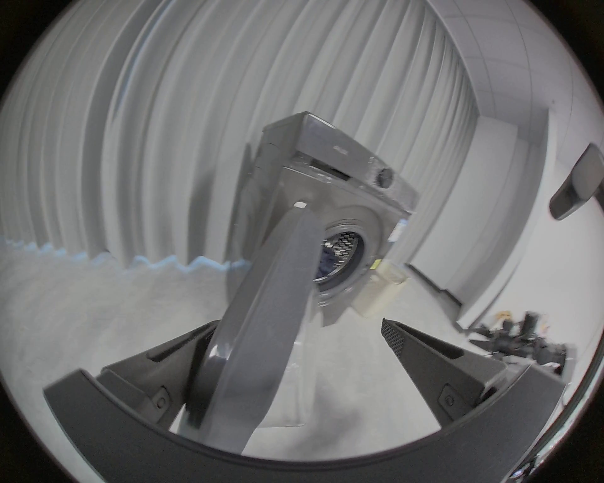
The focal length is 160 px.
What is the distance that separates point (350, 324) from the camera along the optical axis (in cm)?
96.9

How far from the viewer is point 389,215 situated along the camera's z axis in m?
0.552

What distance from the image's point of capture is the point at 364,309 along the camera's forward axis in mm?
1054

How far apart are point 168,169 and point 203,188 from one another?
7.84 inches

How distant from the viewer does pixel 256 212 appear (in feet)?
1.429

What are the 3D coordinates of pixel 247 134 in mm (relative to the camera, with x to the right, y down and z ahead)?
(-248, -493, 656)

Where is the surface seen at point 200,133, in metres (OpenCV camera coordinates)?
(-0.423, -0.453, 0.541)

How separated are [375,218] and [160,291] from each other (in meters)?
1.032

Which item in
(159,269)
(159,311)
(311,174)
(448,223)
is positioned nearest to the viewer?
(311,174)

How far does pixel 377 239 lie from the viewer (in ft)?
2.010

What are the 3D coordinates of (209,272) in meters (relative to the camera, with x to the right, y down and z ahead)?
(-0.565, 0.196, 0.912)

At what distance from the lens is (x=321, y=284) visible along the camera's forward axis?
0.694 m

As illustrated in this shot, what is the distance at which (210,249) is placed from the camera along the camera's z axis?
931 mm

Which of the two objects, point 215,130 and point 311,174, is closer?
point 311,174

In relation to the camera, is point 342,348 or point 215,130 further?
point 342,348

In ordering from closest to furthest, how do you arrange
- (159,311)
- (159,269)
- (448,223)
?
1. (159,311)
2. (159,269)
3. (448,223)

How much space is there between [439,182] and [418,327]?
5.449 feet

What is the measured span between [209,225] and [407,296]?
6.585 feet

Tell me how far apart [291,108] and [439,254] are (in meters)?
2.688

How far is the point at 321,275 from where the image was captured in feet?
2.385

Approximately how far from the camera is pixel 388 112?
85.8 cm

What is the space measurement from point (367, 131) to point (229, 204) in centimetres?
95.7

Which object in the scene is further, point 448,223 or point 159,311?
point 448,223
